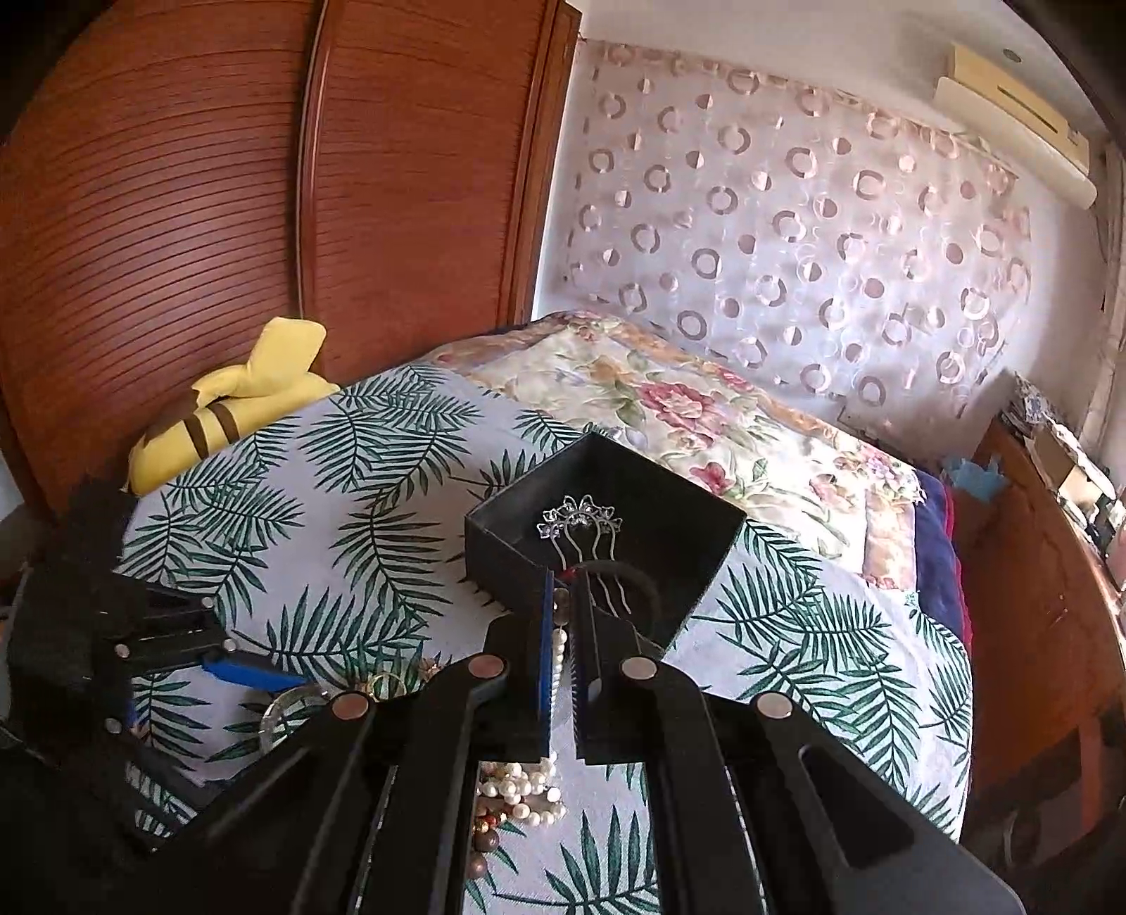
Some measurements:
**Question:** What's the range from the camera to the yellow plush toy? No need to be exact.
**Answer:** 511 mm

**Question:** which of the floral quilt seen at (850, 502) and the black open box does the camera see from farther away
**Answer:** The floral quilt

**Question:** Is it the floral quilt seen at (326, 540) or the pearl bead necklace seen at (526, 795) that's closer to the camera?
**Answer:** The pearl bead necklace

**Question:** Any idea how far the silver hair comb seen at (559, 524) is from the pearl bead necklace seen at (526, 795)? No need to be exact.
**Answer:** 183 mm

